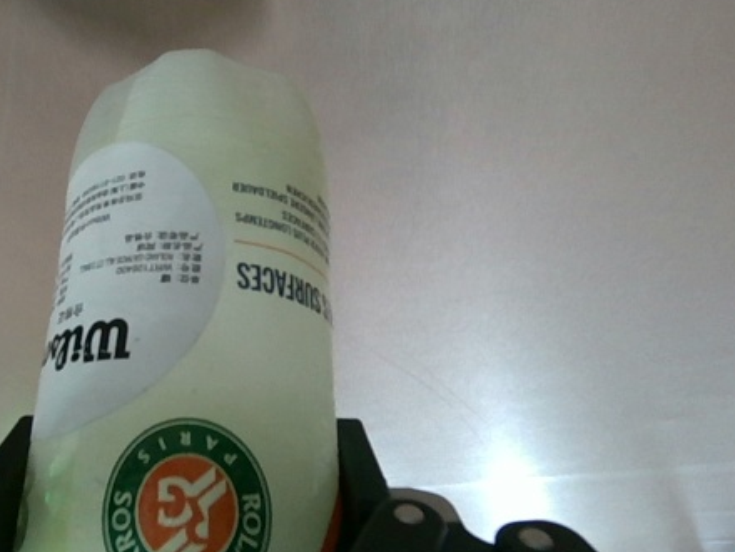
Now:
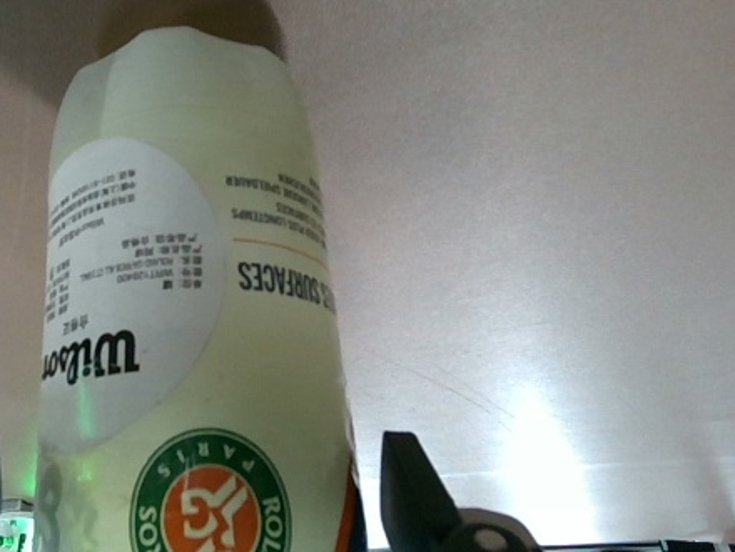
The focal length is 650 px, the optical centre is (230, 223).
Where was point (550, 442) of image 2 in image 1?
[513, 446]
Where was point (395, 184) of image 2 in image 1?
[349, 130]
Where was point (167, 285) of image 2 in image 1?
moved
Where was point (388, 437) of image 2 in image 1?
on the gripper
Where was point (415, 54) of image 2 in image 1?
out of view
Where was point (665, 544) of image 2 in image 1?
out of view
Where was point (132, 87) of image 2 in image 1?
moved
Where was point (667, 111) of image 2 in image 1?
[588, 57]
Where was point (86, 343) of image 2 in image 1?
moved
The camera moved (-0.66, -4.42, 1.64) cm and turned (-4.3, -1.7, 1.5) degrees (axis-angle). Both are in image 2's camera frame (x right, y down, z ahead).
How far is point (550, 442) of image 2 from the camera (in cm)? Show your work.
In image 1: (513, 446)
Lens distortion: small
With the camera's turn undone = (513, 446) rotated by (4.3, 1.7, -1.5) degrees = (535, 388)
Parallax in y = 388 − 442 = -54 px
Pixels from centre = 388 − 223 = 165 px
Depth = (focal length × move down − pixels from centre × move ahead) ÷ parallax = (650 × (-4.42) − 165 × 1.64) ÷ (-54) = (-2873 − 270.6) ÷ (-54) = -3143.6 ÷ (-54) = 58.2 cm
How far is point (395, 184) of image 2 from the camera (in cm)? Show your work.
In image 1: (349, 130)
Lens distortion: small
With the camera's turn undone = (349, 130) rotated by (4.3, 1.7, -1.5) degrees = (368, 75)
Parallax in y = 75 − 184 = -109 px
Pixels from centre = 75 − 223 = -148 px
Depth = (focal length × move down − pixels from centre × move ahead) ÷ parallax = (650 × (-4.42) − (-148) × 1.64) ÷ (-109) = (-2873 − (-242.72)) ÷ (-109) = -2630.28 ÷ (-109) = 24.1 cm
